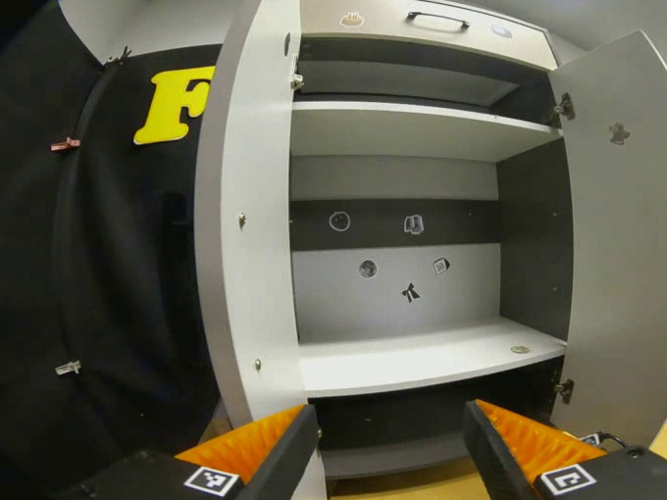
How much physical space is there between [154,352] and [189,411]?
8.60 inches

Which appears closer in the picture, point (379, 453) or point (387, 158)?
point (379, 453)

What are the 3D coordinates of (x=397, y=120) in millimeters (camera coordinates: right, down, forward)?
(90, -227, 435)

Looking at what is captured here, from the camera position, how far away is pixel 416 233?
66.5 centimetres

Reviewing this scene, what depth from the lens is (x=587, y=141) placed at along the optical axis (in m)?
0.346

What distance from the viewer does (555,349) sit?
41.0 cm

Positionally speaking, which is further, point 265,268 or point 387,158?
point 387,158

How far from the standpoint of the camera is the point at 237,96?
15.5 cm

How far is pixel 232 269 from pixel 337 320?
1.704 feet

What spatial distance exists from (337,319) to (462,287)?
0.298 m

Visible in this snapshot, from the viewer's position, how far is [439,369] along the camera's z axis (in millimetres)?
410

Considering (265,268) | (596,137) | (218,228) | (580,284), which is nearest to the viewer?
(218,228)

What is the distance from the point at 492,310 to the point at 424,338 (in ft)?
0.809

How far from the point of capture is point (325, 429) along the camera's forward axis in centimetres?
52.7

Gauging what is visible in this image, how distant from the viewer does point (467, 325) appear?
620 mm

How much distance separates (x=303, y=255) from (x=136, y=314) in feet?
1.638

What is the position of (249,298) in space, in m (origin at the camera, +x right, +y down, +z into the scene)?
(-0.054, 0.034, 0.193)

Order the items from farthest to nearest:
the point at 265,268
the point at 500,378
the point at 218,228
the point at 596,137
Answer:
1. the point at 500,378
2. the point at 596,137
3. the point at 265,268
4. the point at 218,228

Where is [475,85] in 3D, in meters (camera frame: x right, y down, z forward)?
(0.284, -0.410, 0.537)

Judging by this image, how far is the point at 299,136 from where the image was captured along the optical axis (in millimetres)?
514

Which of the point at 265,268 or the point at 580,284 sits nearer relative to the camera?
the point at 265,268

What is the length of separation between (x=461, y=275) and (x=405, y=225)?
186 mm

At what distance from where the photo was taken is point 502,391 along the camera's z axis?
1.928ft
